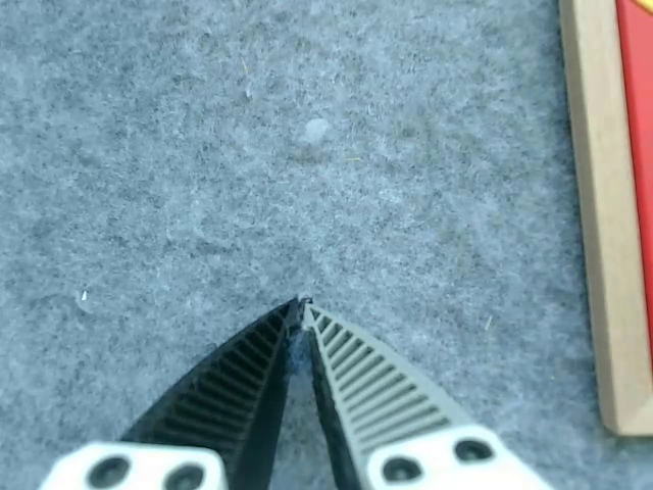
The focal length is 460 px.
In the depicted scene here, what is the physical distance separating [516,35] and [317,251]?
0.271 ft

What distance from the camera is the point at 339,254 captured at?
0.439ft

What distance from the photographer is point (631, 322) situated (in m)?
0.113

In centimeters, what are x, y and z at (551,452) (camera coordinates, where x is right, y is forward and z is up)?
(6.1, 12.4, -5.5)

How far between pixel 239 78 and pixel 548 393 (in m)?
0.126

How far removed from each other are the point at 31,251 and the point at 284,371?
0.310 feet

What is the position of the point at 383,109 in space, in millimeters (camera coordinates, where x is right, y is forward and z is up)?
(17, 133, 39)

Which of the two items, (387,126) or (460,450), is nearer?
(460,450)

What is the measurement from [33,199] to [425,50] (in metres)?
0.130

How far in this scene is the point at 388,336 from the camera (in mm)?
131

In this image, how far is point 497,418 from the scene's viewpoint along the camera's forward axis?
0.126m

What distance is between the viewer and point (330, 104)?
0.445 feet

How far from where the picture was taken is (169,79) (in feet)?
0.468

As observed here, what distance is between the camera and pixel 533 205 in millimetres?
127

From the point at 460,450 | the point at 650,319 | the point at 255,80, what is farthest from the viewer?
the point at 255,80

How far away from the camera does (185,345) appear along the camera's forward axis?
0.139 meters

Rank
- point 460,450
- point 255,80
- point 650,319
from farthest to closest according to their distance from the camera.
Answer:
1. point 255,80
2. point 650,319
3. point 460,450

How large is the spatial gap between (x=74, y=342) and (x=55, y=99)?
0.077 meters

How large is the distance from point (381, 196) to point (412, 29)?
4.9cm

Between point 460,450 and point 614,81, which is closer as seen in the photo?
point 460,450

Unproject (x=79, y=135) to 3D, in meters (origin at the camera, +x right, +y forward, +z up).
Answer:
(-0.078, 0.146, 0.035)

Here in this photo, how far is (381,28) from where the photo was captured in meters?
0.135
